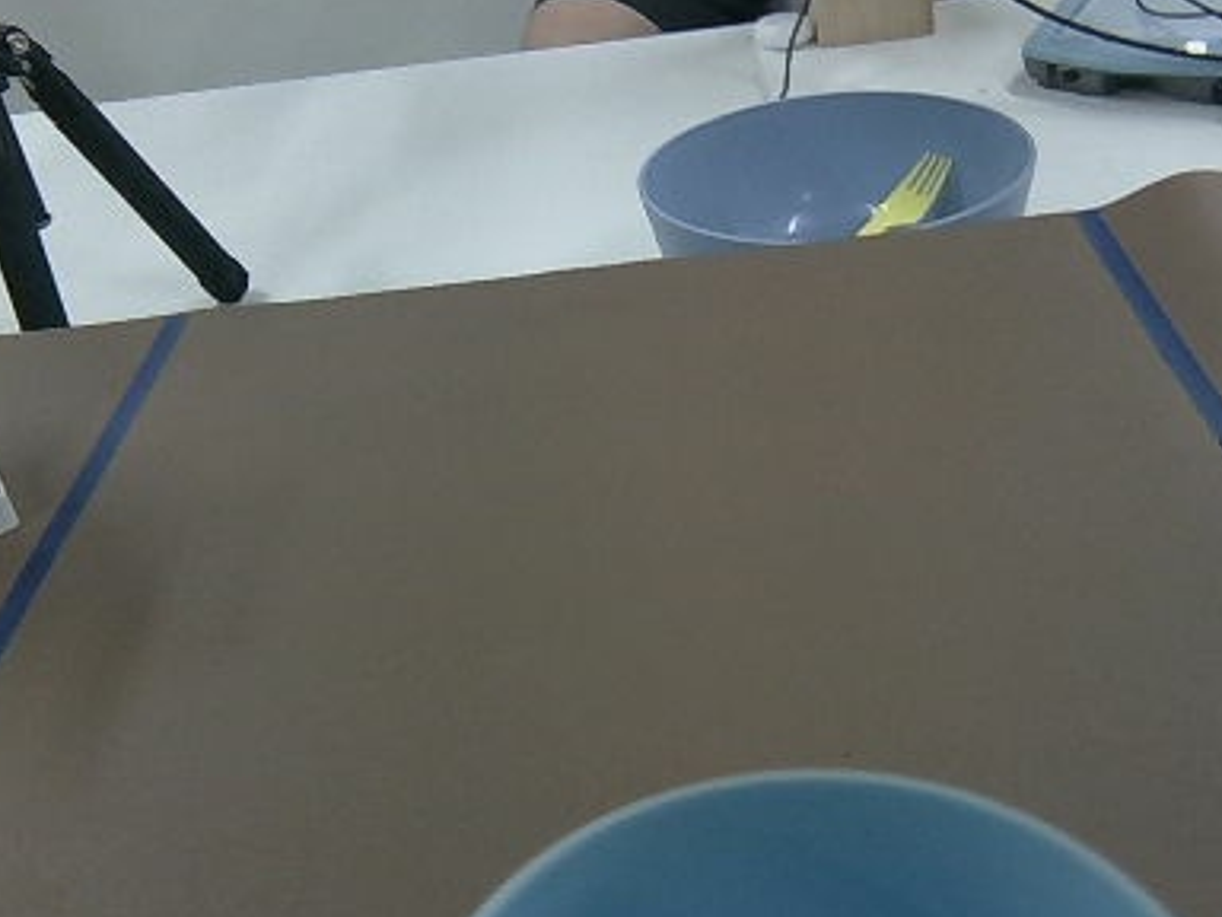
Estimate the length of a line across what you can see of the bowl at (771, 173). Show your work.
True span ~ 19.6 cm
Opposite edges: (640, 190), (1031, 142)
Span in the image = sqrt((1031 - 640)**2 + (190 - 142)**2) = 394 px
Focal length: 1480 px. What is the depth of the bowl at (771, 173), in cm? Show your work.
Distance from the camera = focal length * true span / span in the image = 1480 * 19.6 / 394 = 73.6 cm
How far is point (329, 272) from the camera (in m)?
0.92
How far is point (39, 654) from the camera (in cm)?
45.9
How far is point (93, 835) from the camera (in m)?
0.39
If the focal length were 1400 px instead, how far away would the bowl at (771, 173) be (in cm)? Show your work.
Distance from the camera = focal length * true span / span in the image = 1400 * 19.6 / 394 = 69.6 cm
